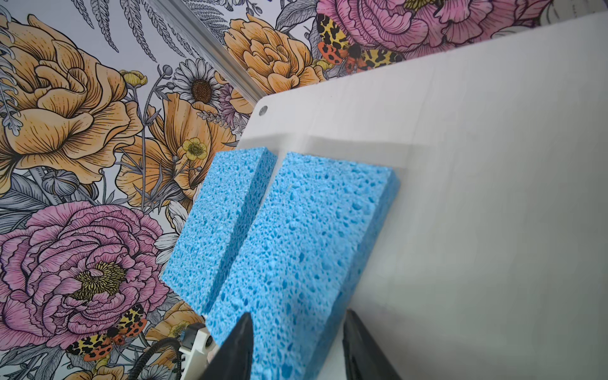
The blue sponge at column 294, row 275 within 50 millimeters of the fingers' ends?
yep

